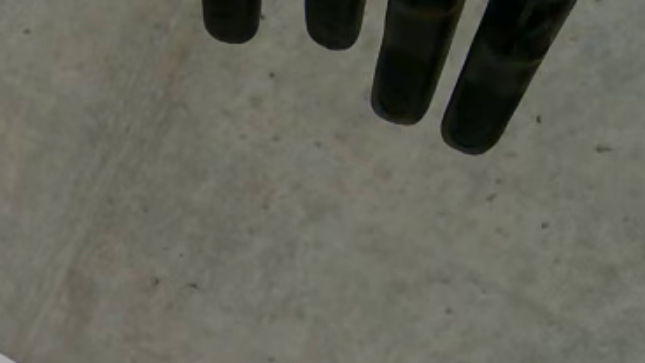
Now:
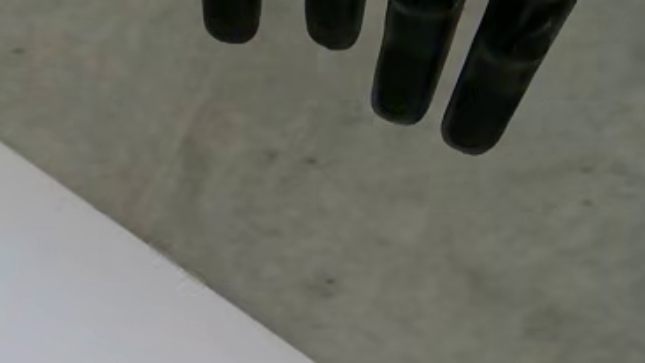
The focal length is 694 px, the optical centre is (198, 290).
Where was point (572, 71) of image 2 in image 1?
[420, 192]
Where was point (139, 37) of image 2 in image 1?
[17, 175]
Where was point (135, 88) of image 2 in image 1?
[17, 224]
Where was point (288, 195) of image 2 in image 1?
[174, 320]
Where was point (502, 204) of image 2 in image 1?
[374, 316]
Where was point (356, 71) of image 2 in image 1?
[230, 196]
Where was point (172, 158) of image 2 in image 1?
[58, 290]
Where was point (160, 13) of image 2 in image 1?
[36, 151]
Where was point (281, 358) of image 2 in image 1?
out of view
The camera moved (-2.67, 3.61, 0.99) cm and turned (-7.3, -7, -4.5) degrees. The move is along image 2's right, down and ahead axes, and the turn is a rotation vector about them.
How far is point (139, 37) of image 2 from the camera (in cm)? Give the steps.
In image 1: (17, 175)
Lens distortion: small
Corrected for the turn = (17, 175) rotated by (7.3, 7, 4.5) degrees = (114, 75)
Parallax in y = 75 - 37 = 38 px
Pixels from centre = 75 - 290 = -215 px
Depth = (focal length × move down - pixels from centre × move ahead) / parallax = (694 × 3.61 - (-215) × 0.99) / 38 = (2505.34 - (-212.85)) / 38 = 2718.19 / 38 = 71.5 cm
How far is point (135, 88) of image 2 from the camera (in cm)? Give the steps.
In image 1: (17, 224)
Lens distortion: small
Corrected for the turn = (17, 224) rotated by (7.3, 7, 4.5) degrees = (111, 125)
Parallax in y = 125 - 88 = 37 px
Pixels from centre = 125 - 290 = -165 px
Depth = (focal length × move down - pixels from centre × move ahead) / parallax = (694 × 3.61 - (-165) × 0.99) / 37 = (2505.34 - (-163.35)) / 37 = 2668.69 / 37 = 72.1 cm
